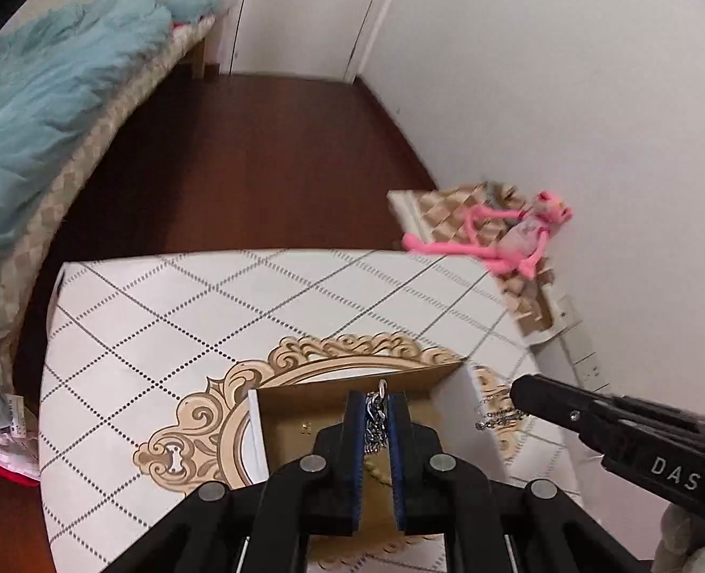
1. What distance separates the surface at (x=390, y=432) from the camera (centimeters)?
9.1
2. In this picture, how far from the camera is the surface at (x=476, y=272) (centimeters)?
43.7
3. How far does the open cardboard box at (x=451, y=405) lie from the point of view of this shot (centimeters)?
27.0
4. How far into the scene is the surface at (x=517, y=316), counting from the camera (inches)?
28.2
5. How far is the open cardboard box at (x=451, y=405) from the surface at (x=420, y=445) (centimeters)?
20.9
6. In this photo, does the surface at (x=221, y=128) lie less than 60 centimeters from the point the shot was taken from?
no
